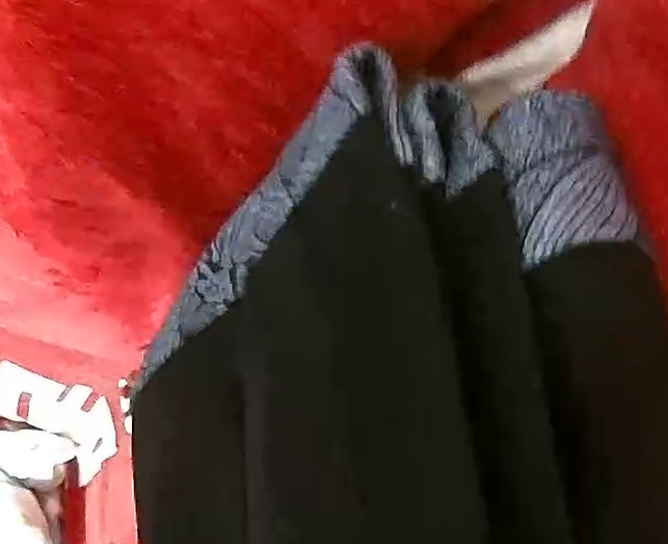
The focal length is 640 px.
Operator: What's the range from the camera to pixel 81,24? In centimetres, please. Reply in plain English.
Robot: The estimated depth of pixel 81,24 from the camera is 24.2 centimeters.
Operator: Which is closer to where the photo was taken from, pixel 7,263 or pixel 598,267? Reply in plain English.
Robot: Looking at pixel 7,263 and pixel 598,267, what sits nearer the lens is pixel 598,267.
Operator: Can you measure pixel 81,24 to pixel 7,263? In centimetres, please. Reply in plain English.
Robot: From pixel 81,24 to pixel 7,263 it is 23.2 centimeters.
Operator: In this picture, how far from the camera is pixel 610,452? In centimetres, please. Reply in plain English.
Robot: Seen from the camera, pixel 610,452 lies at a depth of 13.5 centimeters.
